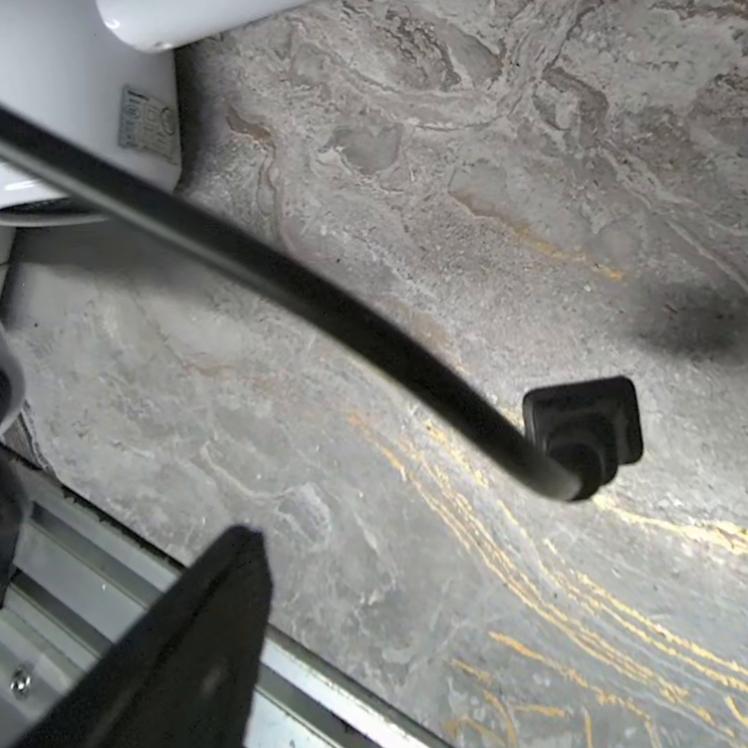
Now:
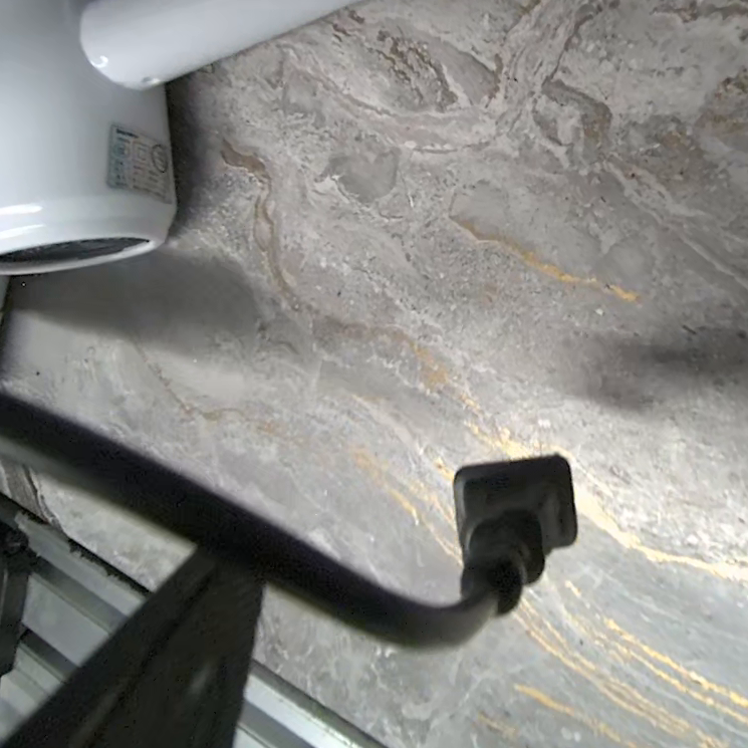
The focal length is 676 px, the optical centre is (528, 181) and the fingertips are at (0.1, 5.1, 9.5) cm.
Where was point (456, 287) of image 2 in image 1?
[452, 259]
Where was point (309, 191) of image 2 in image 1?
[312, 161]
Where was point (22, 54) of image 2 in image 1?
[39, 12]
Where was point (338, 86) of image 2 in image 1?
[345, 61]
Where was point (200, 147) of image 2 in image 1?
[206, 112]
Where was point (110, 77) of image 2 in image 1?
[123, 39]
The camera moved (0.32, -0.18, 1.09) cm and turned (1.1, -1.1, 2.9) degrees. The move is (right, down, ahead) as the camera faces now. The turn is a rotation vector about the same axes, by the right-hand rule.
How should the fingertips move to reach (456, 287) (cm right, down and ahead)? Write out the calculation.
Same point in image 1: (452, 259)
Lens distortion: small
Without the rotation = (452, 259) rotated by (-1.1, 1.1, -2.9) degrees = (469, 275)
Shift in x = 469 - 456 = 13 px
Pixels from centre = 469 - 528 = -59 px
Depth = (focal length * move right - pixels from centre * move ahead) / shift = (676 * 0.32 - (-59) * 1.09) / 13 = (216.32 - (-64.31)) / 13 = 280.63 / 13 = 21.6 cm
Right of the camera: about -2.3 cm
Down from the camera: about 3.1 cm
From the fingertips = (right, down, depth) - fingertips = (-2.3, 3.1, 21.6) - (0.1, 5.1, 9.5) = (-2.4, -2.0, 12.1) cm
Between the fingers? no
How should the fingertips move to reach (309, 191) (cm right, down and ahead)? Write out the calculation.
Same point in image 1: (312, 161)
Lens distortion: small
Without the rotation = (312, 161) rotated by (-1.1, 1.1, -2.9) degrees = (326, 185)
Shift in x = 326 - 309 = 17 px
Pixels from centre = 326 - 528 = -202 px
Depth = (focal length * move right - pixels from centre * move ahead) / shift = (676 * 0.32 - (-202) * 1.09) / 17 = (216.32 - (-220.18)) / 17 = 436.5 / 17 = 25.7 cm
Right of the camera = (x - centre x) * depth / focal length = (309 - 528) * 25.7 / 676 = -8.3 cm
Down from the camera = (y - centre y) * depth / focal length = (191 - 181) * 25.7 / 676 = 0.4 cm
From the fingertips = (right, down, depth) - fingertips = (-8.3, 0.4, 25.7) - (0.1, 5.1, 9.5) = (-8.4, -4.7, 16.2) cm
Between the fingers? no
